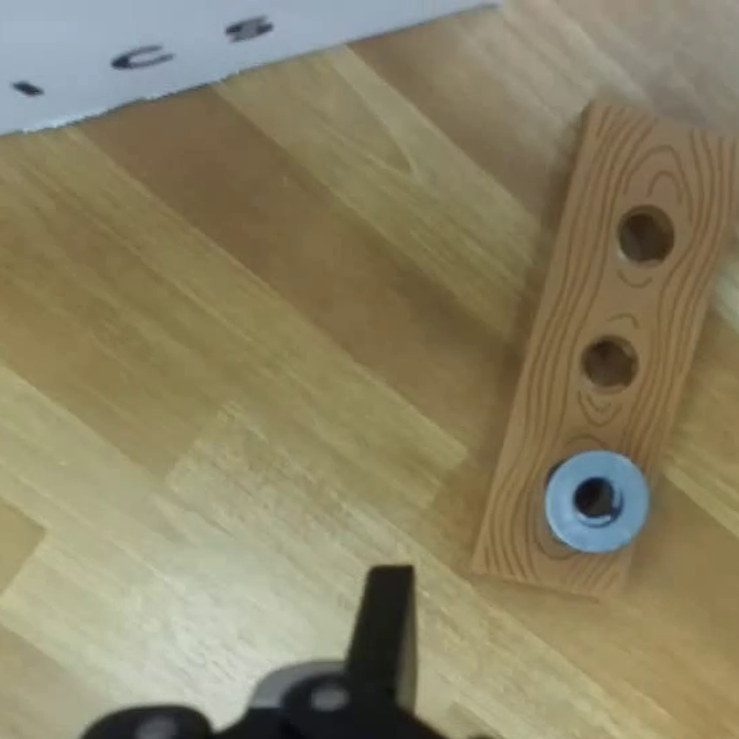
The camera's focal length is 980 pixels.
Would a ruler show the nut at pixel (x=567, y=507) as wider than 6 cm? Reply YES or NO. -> NO
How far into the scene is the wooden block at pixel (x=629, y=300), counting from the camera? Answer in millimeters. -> 234
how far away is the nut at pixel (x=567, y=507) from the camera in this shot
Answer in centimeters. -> 24.1
